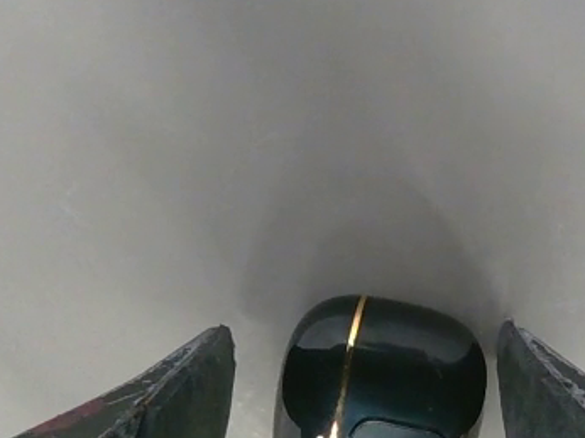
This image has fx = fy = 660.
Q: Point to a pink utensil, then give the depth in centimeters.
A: I don't see the pink utensil anywhere in the frame.
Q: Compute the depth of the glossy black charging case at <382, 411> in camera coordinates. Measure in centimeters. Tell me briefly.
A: Its depth is about 13.1 centimetres.
